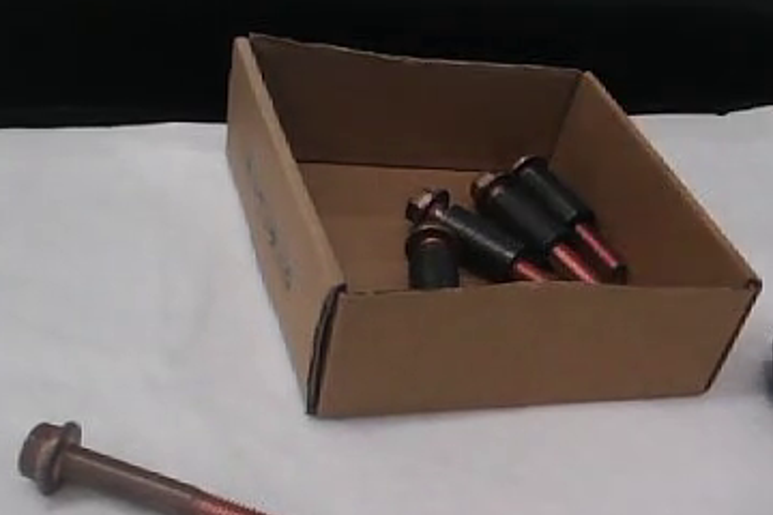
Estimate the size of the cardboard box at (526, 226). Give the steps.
Physical size ≈ 16.5 cm
Opposite edges: (250, 226), (716, 226)
Apparent size = 716 - 250 = 466 px
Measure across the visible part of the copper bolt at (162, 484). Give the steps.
Physical size ≈ 6.3 cm
Opposite edges: (21, 448), (260, 510)
Apparent size = sqrt((260 - 21)^2 + (510 - 448)^2) = 247 px
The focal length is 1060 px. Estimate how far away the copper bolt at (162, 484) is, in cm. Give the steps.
Depth = focal length * physical size / apparent size = 1060 * 6.3 / 247 = 27.0 cm
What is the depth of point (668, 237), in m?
0.39
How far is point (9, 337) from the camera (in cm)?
32.4
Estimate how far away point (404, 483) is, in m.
0.32
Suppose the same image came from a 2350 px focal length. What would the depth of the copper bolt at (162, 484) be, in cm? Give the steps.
Depth = focal length * physical size / apparent size = 2350 * 6.3 / 247 = 59.9 cm
